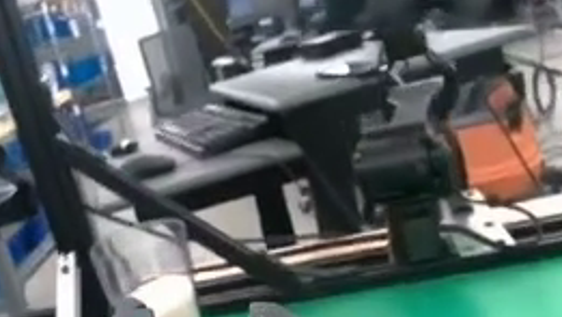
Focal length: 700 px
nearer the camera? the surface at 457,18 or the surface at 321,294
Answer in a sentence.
Of the surface at 457,18 and the surface at 321,294, the shallower in depth is the surface at 457,18.
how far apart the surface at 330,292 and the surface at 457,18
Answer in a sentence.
The Euclidean distance from the surface at 330,292 to the surface at 457,18 measures 308 millimeters.
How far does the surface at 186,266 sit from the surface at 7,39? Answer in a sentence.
The Euclidean distance from the surface at 7,39 to the surface at 186,266 measures 348 millimeters.
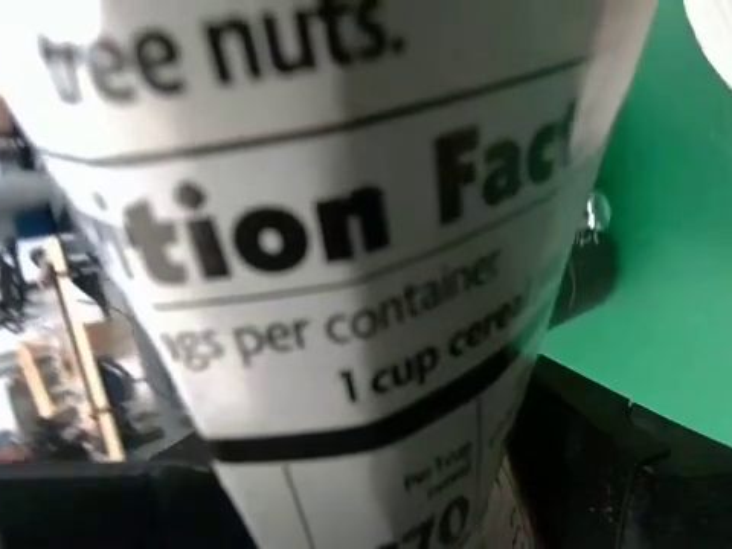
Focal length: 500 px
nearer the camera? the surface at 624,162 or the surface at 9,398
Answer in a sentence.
Of the surface at 624,162 and the surface at 9,398, the shallower in depth is the surface at 624,162.
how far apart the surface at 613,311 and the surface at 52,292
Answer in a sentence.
The Euclidean distance from the surface at 613,311 to the surface at 52,292 measures 2481 millimeters.
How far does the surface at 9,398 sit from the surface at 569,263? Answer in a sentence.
The Euclidean distance from the surface at 569,263 to the surface at 9,398 measures 2978 millimeters.
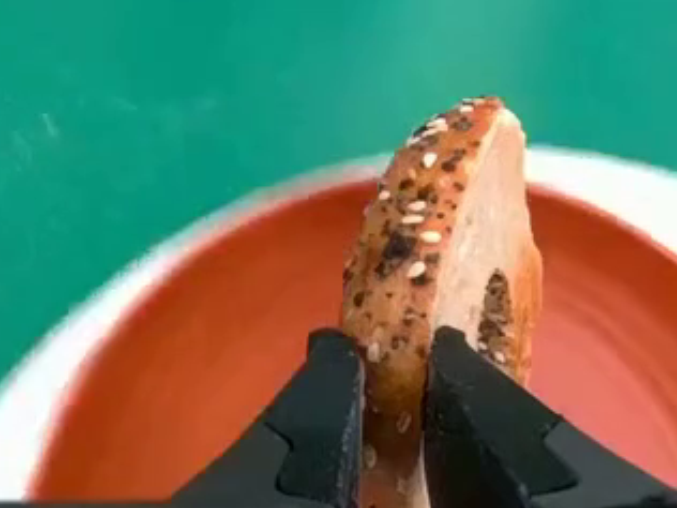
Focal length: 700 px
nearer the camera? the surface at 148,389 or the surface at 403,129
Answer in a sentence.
Of the surface at 148,389 and the surface at 403,129, the shallower in depth is the surface at 148,389.
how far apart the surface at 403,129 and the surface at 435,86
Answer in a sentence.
The Euclidean distance from the surface at 403,129 to the surface at 435,86 measures 20 millimeters.
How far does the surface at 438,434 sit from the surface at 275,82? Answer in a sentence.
The Euclidean distance from the surface at 275,82 to the surface at 438,434 measures 159 millimeters.
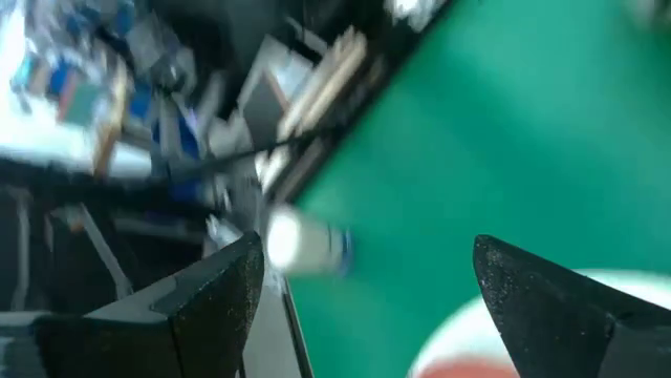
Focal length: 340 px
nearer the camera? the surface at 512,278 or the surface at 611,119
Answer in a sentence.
Of the surface at 512,278 and the surface at 611,119, the shallower in depth is the surface at 512,278.
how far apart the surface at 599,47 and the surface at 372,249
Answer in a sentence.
The Euclidean distance from the surface at 599,47 to the surface at 372,249 measures 283 millimeters.
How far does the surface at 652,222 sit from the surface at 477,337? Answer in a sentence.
The Euclidean distance from the surface at 477,337 to the surface at 652,222 measures 143 millimeters.
